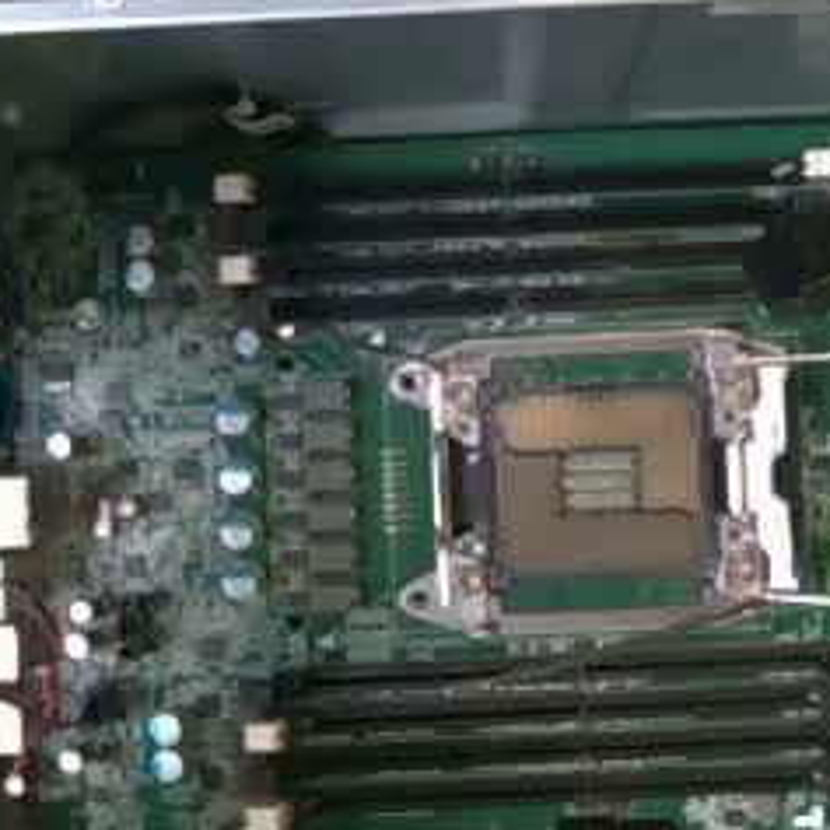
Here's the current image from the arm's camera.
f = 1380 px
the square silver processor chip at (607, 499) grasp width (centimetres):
8.6
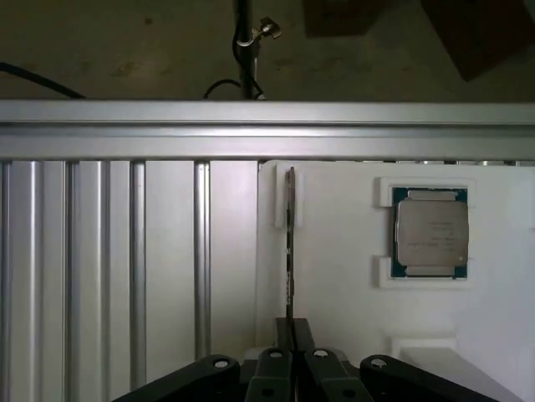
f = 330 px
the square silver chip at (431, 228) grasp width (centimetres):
4.2
